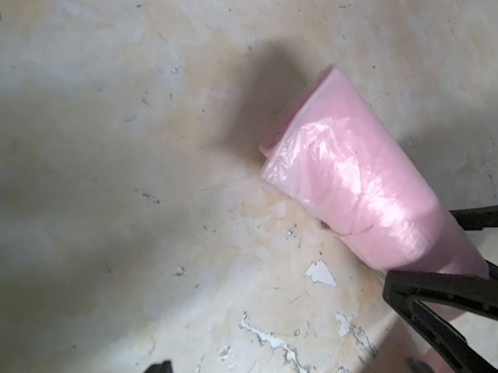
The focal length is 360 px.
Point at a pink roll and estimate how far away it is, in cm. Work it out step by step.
Location: (338, 165)
Endpoints: (332, 230), (414, 167)
Apparent size = √((414 - 332)² + (230 - 167)²) = 103 px
Actual size ≈ 4.7 cm
Distance from the camera = focal length · actual size / apparent size = 360 · 4.7 / 103 = 16.4 cm
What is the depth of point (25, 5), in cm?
13.8
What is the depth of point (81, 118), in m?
0.142
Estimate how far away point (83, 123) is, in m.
0.142
